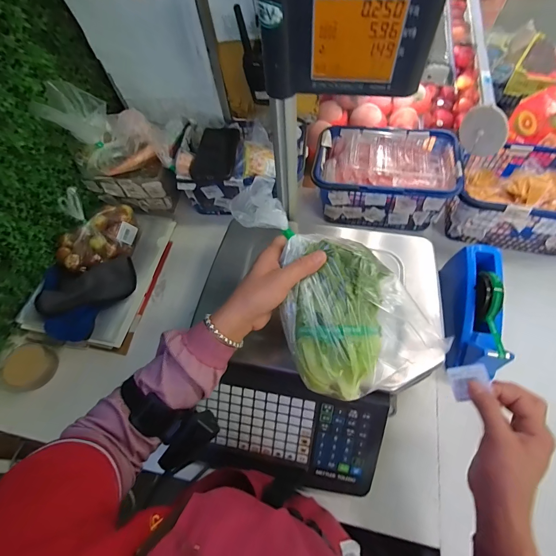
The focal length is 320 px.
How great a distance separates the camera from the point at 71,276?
24.49 inches

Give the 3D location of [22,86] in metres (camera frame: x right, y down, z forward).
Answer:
(-0.428, -0.321, 0.533)

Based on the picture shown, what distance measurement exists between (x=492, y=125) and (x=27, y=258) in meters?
0.877

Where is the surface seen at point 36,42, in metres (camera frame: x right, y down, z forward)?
(-0.413, -0.404, 0.544)

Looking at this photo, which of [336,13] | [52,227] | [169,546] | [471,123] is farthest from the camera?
[52,227]

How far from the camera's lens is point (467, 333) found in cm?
52.5

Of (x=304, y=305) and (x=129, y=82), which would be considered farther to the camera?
(x=129, y=82)

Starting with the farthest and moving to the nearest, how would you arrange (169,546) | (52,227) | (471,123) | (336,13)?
1. (52,227)
2. (471,123)
3. (336,13)
4. (169,546)

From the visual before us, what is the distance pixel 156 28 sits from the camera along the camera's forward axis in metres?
0.569

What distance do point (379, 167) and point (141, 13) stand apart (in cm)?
51.2

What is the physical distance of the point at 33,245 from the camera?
0.609m

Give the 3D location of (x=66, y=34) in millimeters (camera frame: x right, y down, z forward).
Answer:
(-401, -462, 602)

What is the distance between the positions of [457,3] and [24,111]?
2057mm

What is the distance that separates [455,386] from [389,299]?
12.0cm

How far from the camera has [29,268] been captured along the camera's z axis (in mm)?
614

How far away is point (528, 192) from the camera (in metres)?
0.639

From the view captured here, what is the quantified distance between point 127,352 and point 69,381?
0.455 ft

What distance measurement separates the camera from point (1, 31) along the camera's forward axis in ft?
1.627

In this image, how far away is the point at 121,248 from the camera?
0.648 meters

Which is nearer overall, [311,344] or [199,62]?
[311,344]

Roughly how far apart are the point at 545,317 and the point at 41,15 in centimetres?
105.9

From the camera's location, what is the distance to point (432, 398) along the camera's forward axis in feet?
1.740
